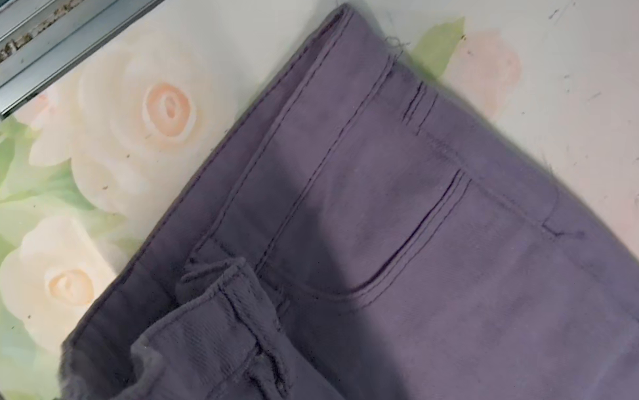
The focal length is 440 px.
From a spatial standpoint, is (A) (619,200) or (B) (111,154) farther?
(A) (619,200)

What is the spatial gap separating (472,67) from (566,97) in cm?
5.7

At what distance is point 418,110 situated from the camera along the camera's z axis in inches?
9.76

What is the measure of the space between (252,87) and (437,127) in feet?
0.324

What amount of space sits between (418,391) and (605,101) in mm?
183

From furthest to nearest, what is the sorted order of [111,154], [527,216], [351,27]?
[527,216], [351,27], [111,154]

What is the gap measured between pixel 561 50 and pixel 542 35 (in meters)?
0.013

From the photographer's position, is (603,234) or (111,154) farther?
(603,234)

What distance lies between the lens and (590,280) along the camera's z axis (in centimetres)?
28.4

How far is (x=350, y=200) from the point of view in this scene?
0.239 meters

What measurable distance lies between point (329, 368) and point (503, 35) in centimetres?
19.0

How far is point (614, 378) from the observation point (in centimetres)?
29.0

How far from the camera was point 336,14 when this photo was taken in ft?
0.781

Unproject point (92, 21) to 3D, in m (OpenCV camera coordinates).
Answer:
(-0.115, -0.083, 0.220)

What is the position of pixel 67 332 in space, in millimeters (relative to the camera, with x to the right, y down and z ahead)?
(-134, 65, 208)

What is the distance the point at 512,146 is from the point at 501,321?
0.092 metres

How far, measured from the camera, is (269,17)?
9.27 inches

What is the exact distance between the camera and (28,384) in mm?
203

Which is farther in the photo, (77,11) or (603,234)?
(603,234)

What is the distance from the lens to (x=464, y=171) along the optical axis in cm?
25.6

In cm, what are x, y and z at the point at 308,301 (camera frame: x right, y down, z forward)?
(-0.7, 5.1, 22.9)

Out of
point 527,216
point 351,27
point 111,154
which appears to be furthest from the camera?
point 527,216

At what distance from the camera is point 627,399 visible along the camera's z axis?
29.5 centimetres
